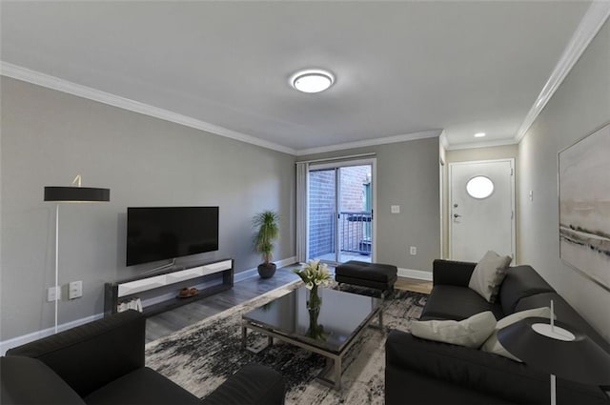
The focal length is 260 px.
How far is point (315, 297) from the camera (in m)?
2.43
